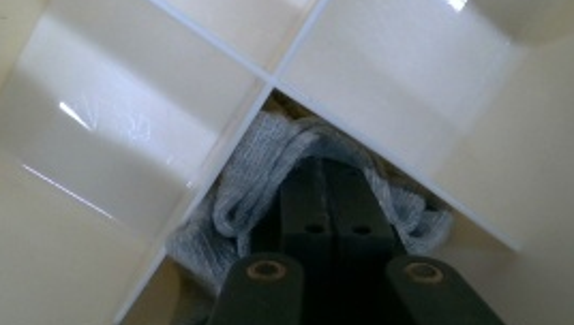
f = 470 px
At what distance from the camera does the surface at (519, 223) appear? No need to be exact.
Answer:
4 inches
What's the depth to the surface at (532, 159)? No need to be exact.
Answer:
4 inches
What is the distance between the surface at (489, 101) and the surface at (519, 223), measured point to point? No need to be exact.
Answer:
2 inches
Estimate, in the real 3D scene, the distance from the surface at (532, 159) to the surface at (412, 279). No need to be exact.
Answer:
2 inches
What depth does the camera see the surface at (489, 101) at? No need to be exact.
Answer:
5 inches
